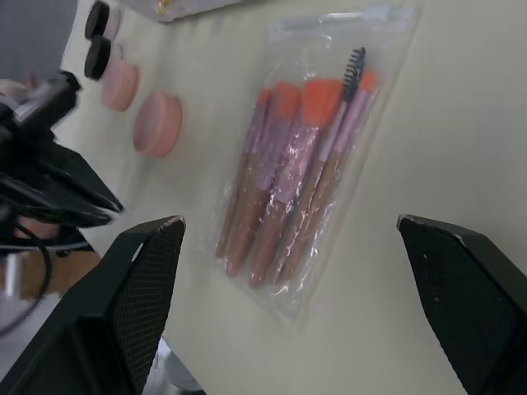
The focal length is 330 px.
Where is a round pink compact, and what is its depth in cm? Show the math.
Pixel: (158, 123)
Endpoints: (148, 154), (168, 95)
Span in pixels = sqrt((168 - 148)**2 + (154 - 95)**2) = 62 px
Physical span ~ 5.0 cm
Distance = focal length * physical span / span in pixels = 330 * 5.0 / 62 = 26.6 cm
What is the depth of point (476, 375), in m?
0.07
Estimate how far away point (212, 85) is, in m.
0.23
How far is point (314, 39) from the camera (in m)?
0.17
